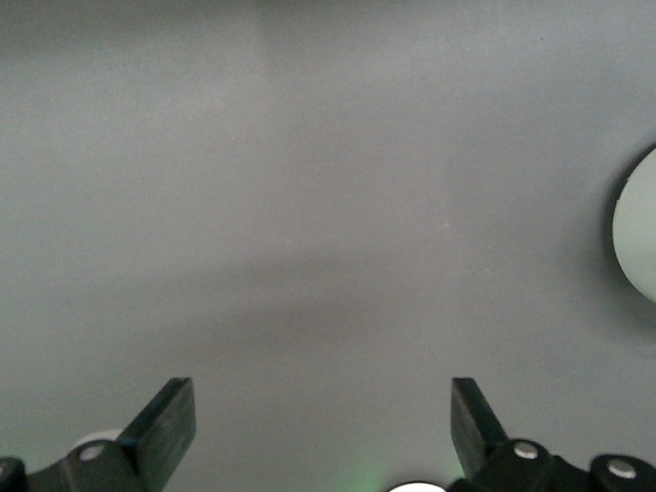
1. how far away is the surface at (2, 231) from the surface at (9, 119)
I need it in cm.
~16.6 centimeters.
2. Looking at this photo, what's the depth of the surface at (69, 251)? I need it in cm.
~65.4 centimeters.
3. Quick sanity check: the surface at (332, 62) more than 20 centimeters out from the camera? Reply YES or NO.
YES.
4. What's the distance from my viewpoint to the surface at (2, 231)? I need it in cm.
~65.6 centimeters.
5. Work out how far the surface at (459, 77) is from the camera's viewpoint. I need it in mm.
~533 millimeters.
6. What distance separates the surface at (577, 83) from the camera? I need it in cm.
~51.9 centimeters.
